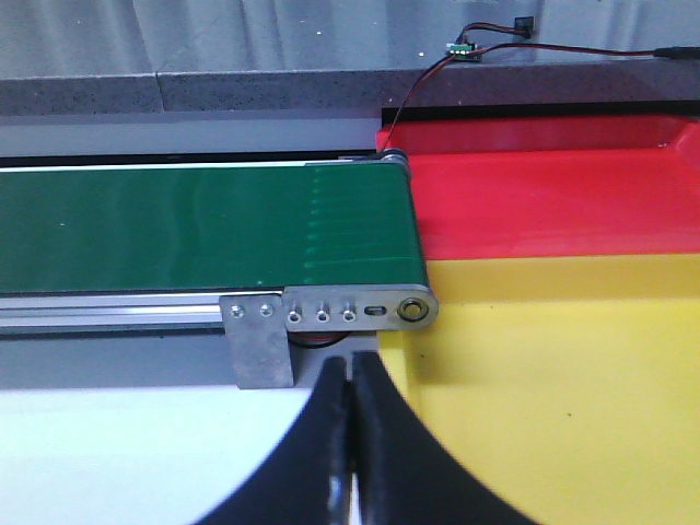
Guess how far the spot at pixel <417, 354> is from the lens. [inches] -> Estimated at 13.1 in.
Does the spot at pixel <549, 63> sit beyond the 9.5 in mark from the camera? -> yes
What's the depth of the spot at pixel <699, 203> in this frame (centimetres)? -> The camera is 46.8 cm from the spot at pixel <699, 203>.
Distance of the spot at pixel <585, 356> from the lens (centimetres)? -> The depth is 32.4 cm.
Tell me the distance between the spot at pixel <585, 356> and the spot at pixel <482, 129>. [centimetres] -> Roughly 29.7 cm.
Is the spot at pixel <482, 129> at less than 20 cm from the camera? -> no
